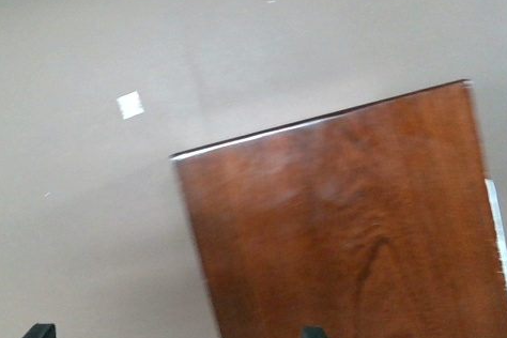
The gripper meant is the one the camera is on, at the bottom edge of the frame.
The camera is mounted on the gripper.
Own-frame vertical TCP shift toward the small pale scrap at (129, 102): Up
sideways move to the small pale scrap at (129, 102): 9 centimetres to the left
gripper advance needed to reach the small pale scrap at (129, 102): 40 centimetres
